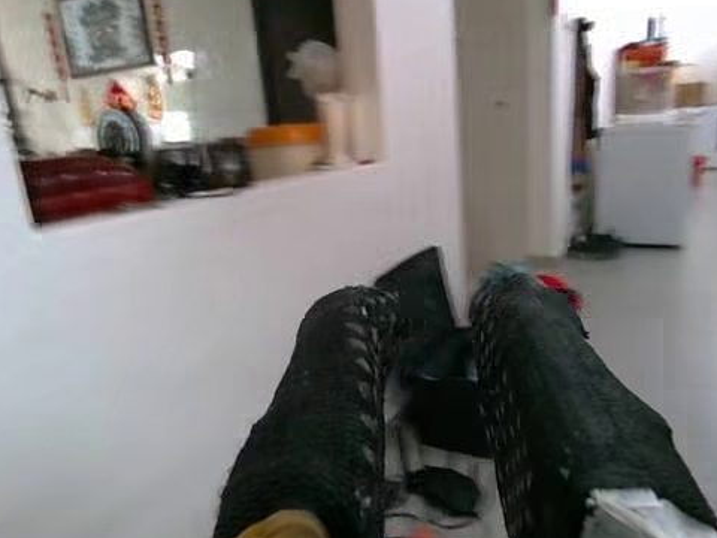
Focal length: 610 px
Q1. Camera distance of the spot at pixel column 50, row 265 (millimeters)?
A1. around 838 mm

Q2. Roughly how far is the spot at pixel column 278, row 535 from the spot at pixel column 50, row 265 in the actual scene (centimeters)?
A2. around 85.4 cm

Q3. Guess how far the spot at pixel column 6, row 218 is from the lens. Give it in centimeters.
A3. around 79.4 cm

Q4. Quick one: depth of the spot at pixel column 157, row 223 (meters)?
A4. around 0.963 m

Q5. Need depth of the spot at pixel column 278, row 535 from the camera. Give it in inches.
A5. around 3.5 in

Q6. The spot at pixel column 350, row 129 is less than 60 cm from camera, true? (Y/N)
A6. N

